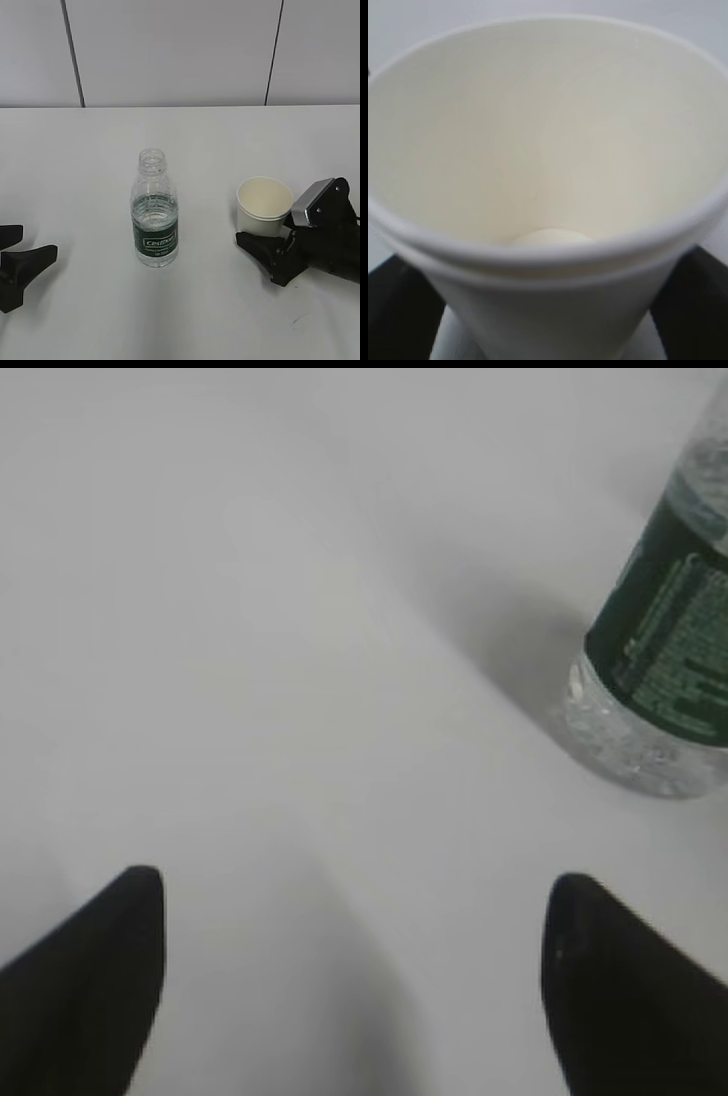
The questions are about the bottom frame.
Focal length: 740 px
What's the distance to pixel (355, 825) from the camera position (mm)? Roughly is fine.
Looks like 169 millimetres.
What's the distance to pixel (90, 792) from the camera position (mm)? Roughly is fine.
Looks like 156 millimetres.
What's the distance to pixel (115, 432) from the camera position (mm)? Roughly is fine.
Looks like 256 millimetres.
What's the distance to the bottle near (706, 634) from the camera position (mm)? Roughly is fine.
Looks like 159 millimetres.
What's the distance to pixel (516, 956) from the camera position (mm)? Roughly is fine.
Looks like 158 millimetres.
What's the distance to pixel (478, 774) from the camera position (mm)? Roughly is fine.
Looks like 191 millimetres.
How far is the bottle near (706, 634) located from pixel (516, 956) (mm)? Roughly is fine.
I'd say 79 millimetres.
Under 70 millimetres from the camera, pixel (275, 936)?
no
